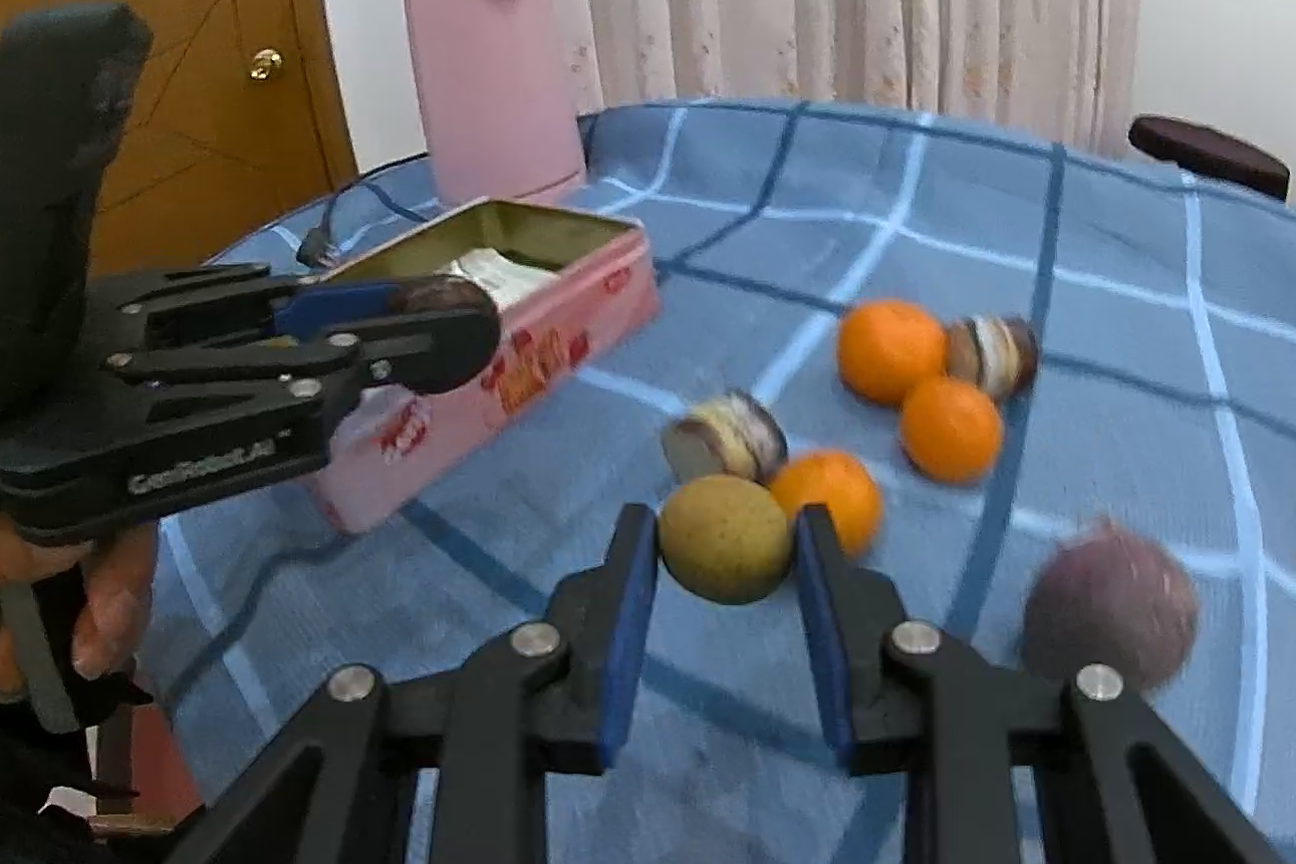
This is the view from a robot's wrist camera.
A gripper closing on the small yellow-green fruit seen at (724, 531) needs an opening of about 1 inch.
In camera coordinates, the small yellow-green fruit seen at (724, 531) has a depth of 4 inches.
